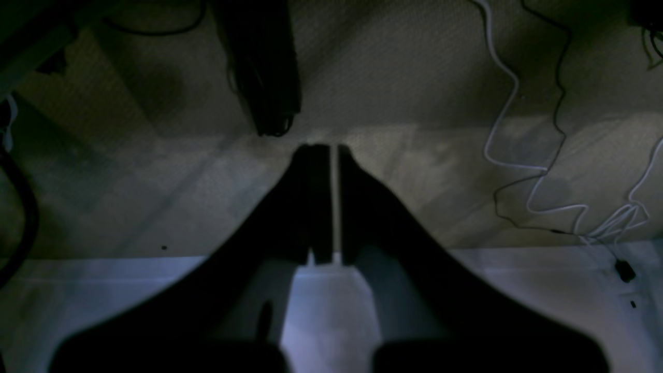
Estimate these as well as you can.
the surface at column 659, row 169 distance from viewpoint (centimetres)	71.1
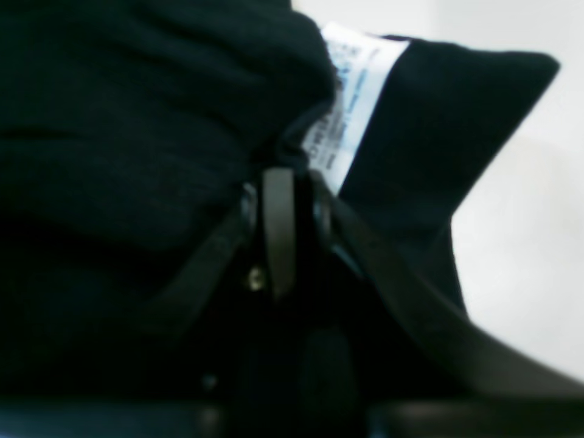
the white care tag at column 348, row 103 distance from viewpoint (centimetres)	12.1
